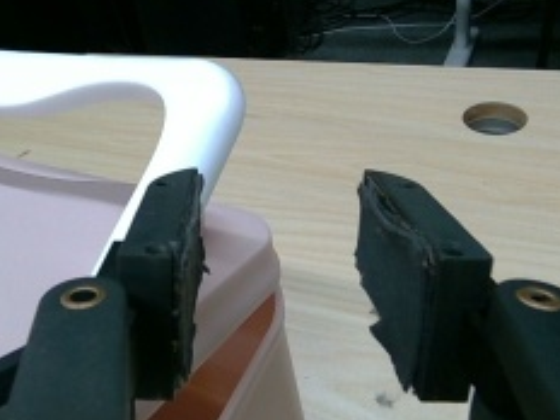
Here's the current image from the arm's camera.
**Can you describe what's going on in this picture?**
Two black gripper fingers with worn pads are held open above a pale tabletop. On the left is a pink container with a white handle, and the tabletop has a round hole toward the back. The area behind the table is dark, with some cables visible.

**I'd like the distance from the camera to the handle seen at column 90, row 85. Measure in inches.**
6.9 inches

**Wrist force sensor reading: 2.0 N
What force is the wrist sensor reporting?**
2.0 N

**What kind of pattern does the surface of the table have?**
Light wood grain

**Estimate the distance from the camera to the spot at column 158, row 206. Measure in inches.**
3.4 inches

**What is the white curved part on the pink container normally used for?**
Lifting or carrying it

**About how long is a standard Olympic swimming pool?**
A standard Olympic swimming pool is 50 metres long.

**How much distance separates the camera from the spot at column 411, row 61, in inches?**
67.5 inches

